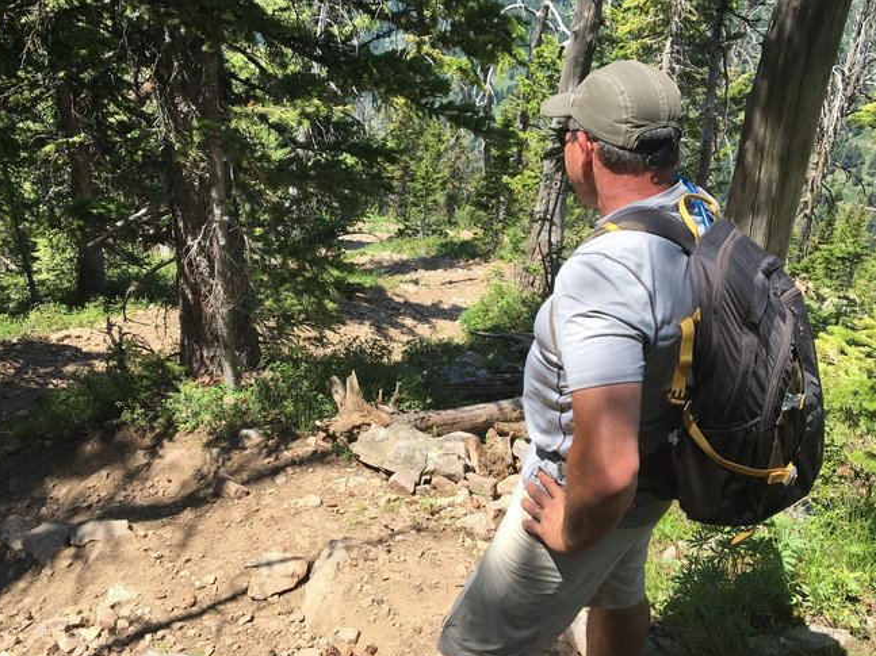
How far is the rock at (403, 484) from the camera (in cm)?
520.3
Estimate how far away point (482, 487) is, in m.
5.09
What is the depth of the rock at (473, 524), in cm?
453.9
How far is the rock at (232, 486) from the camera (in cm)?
552.3
